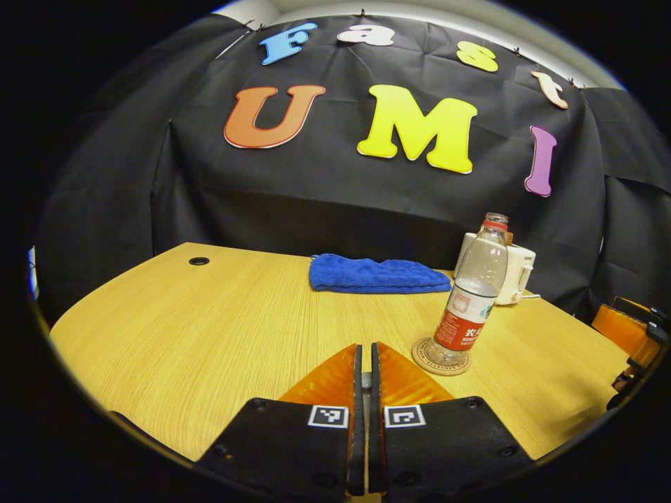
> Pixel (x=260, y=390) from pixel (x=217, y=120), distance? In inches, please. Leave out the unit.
31.0
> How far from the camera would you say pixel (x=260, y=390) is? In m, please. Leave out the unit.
0.171
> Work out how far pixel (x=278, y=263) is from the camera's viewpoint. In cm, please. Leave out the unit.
54.5
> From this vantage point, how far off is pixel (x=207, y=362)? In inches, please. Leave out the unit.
7.5
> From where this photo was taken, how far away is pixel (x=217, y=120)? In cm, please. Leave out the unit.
52.5
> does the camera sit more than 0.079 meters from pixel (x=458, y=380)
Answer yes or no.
Yes.
